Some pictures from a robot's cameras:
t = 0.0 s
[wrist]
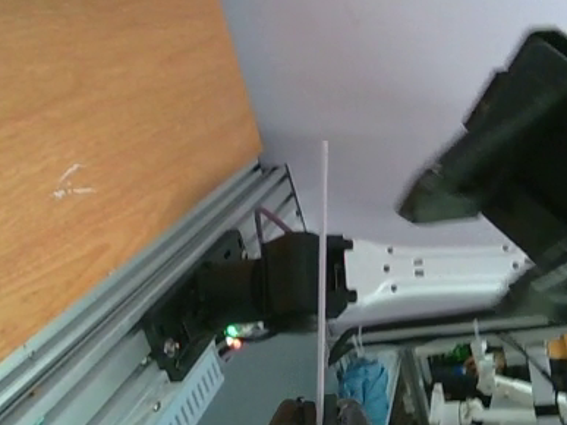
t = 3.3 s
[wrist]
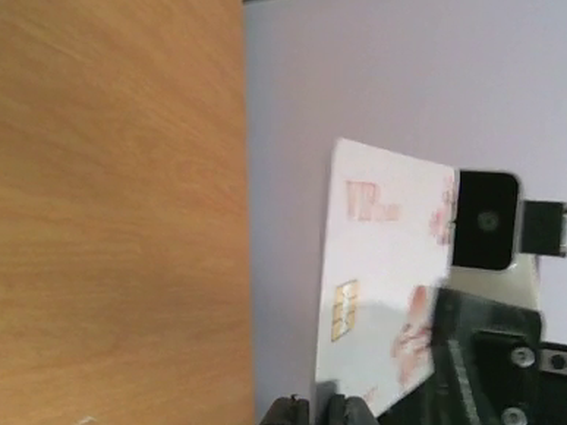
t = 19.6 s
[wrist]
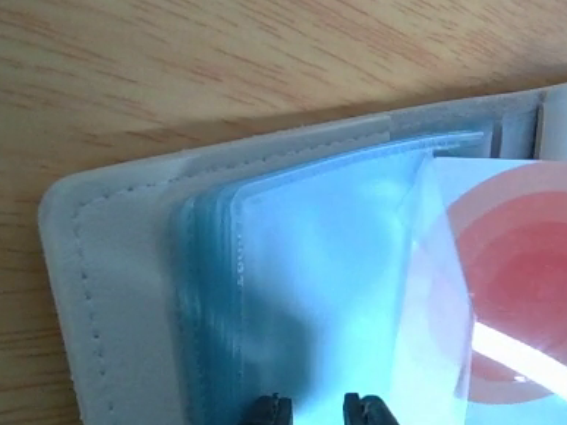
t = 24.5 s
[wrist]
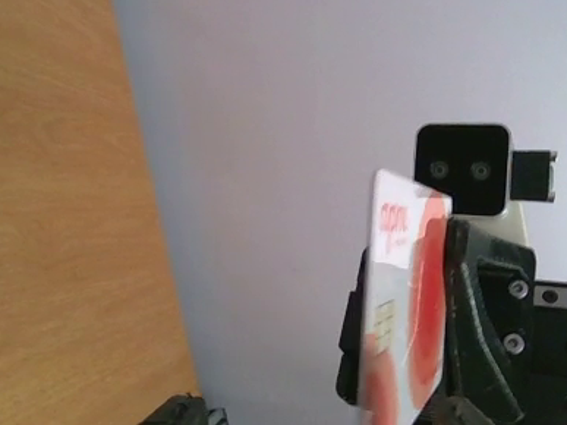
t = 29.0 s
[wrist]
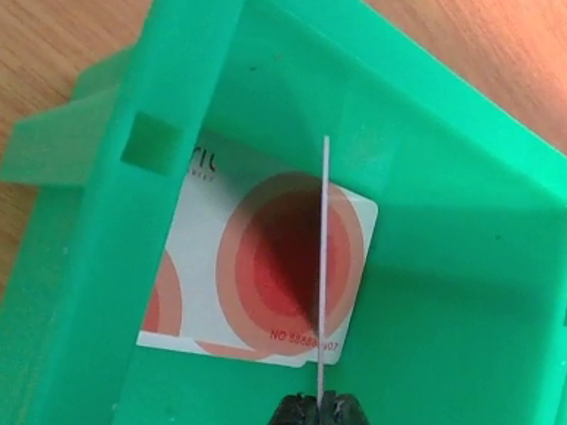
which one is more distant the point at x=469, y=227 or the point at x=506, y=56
The point at x=506, y=56
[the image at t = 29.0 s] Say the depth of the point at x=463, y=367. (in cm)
Roughly 14.9 centimeters
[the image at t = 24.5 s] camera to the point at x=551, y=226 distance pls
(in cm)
Roughly 70.2 centimeters
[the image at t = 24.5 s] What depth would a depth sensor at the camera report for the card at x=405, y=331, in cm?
Roughly 11.0 centimeters
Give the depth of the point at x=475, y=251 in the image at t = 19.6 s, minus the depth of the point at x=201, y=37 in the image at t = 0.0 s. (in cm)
-56.0 centimeters
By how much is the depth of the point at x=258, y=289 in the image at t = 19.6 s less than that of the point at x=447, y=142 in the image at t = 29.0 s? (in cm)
2.7 centimeters
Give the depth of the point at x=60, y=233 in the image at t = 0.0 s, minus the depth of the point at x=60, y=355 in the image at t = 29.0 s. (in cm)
34.8 centimeters
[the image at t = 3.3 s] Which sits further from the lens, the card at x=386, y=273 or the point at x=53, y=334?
The point at x=53, y=334
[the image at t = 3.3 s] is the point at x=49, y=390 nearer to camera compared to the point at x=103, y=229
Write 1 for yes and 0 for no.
1
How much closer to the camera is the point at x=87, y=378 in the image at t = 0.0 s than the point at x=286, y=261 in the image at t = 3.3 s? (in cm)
43.2 centimeters
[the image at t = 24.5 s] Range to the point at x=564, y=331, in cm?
Roughly 21.5 centimeters
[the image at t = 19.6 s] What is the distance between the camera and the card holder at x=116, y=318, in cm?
Roughly 7.9 centimeters
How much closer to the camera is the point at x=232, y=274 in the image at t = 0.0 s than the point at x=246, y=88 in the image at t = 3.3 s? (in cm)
38.4 centimeters
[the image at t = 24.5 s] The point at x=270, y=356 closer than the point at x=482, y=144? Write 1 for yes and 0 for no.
0
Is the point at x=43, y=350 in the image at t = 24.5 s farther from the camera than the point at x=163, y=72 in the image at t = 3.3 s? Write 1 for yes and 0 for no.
0
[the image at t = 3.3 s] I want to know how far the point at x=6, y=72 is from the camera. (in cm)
Roughly 42.4 centimeters
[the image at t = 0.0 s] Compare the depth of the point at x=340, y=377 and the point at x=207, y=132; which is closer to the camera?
The point at x=207, y=132
